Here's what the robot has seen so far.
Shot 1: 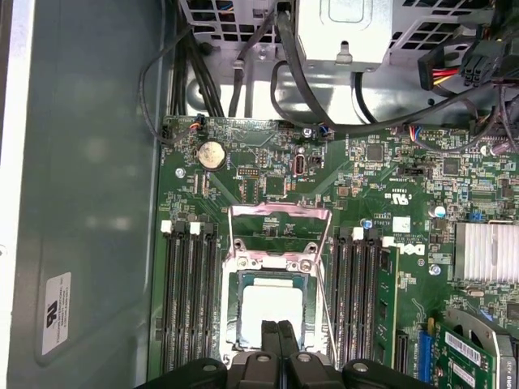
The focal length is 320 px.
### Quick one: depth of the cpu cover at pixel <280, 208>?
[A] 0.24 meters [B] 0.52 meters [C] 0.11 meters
[A]

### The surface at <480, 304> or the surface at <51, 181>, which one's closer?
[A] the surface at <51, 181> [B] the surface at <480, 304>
[A]

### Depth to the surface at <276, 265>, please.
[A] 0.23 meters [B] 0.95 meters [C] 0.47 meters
[A]

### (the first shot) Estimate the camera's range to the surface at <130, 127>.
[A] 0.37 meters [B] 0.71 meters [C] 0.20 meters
[C]

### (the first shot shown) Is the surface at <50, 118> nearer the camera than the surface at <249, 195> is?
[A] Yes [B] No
[A]

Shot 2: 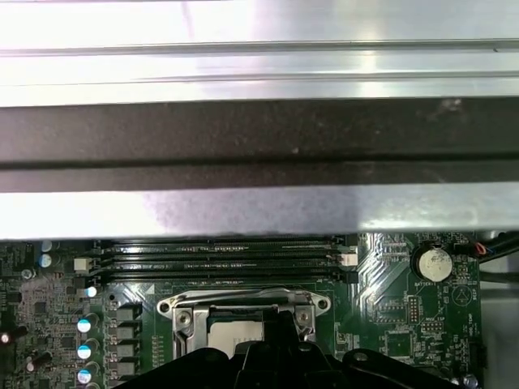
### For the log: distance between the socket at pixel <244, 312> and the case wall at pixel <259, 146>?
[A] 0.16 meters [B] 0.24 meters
[A]

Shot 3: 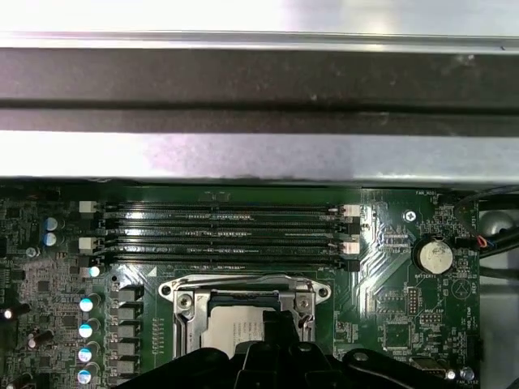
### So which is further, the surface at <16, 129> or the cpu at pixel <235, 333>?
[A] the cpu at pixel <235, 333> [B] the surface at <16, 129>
[A]

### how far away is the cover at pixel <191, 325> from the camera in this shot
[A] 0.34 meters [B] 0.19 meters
[B]

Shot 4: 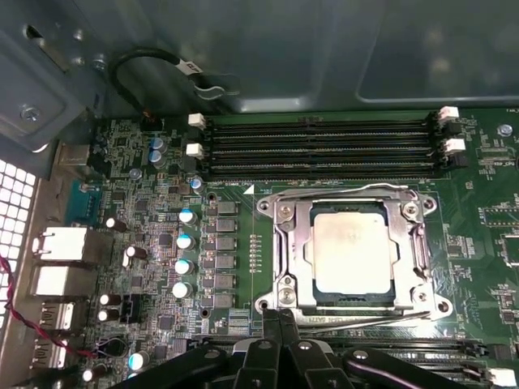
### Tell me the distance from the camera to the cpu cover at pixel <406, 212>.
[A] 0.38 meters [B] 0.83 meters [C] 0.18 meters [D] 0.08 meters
[C]

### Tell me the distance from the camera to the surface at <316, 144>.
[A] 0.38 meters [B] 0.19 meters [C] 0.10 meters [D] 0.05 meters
[B]

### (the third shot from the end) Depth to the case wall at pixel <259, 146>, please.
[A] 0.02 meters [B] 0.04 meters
[B]

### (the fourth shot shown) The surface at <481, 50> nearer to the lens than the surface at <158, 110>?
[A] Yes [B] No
[A]

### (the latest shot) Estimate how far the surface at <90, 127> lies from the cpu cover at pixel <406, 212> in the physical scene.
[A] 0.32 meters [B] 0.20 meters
[B]

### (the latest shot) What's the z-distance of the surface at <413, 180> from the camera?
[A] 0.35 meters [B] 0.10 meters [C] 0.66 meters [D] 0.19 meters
[D]

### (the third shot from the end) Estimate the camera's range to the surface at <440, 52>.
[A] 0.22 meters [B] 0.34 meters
[A]

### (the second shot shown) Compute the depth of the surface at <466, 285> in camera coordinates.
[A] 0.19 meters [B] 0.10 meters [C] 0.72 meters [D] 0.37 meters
[A]

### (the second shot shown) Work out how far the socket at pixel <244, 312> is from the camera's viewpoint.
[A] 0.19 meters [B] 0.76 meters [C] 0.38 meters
[A]

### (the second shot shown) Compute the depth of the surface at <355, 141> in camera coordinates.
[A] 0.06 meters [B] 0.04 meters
[B]

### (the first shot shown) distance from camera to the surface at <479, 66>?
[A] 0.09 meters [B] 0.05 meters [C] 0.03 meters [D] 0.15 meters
[D]

